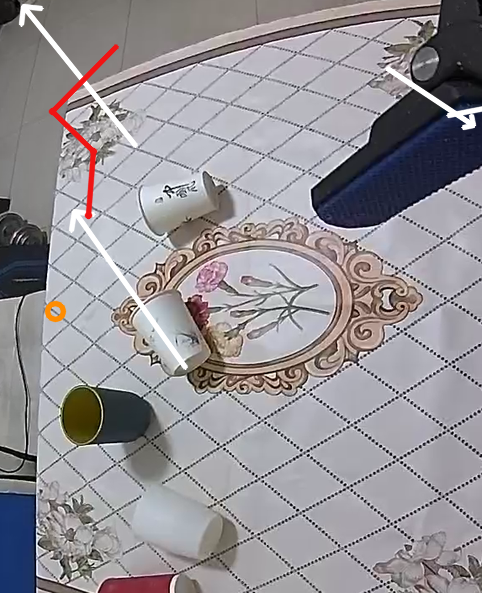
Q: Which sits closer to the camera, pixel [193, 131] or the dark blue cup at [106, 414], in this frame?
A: dark blue cup at [106, 414]
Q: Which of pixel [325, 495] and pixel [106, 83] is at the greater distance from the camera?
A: pixel [106, 83]
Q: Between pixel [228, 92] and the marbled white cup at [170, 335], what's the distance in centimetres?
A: 37.5
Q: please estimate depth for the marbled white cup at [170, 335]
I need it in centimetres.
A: 59.9
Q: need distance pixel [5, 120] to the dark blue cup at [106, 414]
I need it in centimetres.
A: 223.2
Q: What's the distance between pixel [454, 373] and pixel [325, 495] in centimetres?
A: 19.3
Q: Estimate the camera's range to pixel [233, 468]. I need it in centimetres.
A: 58.5
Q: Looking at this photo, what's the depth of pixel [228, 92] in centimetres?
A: 71.9
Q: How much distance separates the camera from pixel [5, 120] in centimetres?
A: 228.9
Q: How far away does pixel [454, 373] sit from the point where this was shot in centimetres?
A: 50.3
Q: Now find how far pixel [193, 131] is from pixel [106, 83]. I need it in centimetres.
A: 24.3
